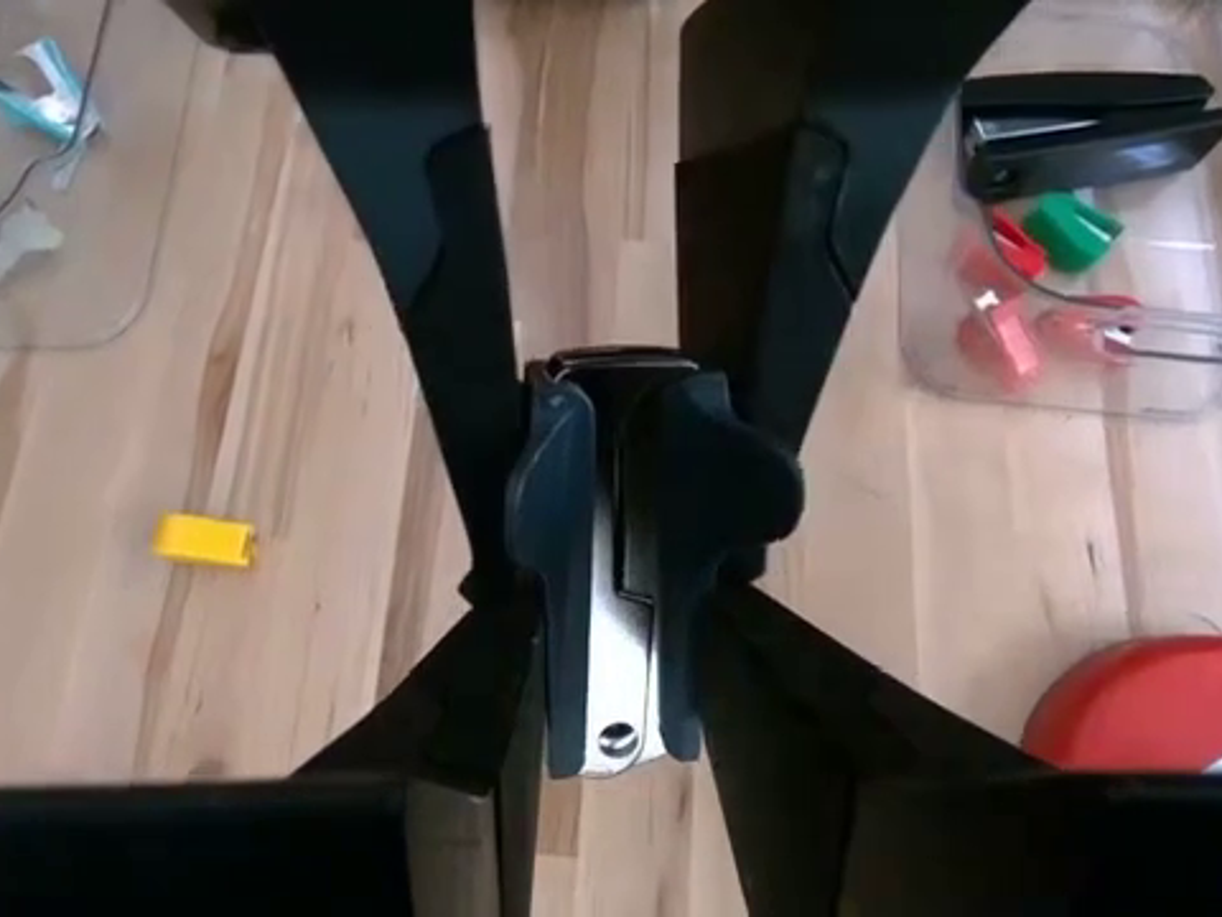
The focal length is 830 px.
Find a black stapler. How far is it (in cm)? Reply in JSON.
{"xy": [1080, 128], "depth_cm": 38.4}
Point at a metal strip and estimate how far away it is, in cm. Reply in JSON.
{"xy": [607, 599], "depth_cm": 9.8}
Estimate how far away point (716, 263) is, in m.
0.100
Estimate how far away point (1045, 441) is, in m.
0.367
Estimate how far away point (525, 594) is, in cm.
9.4
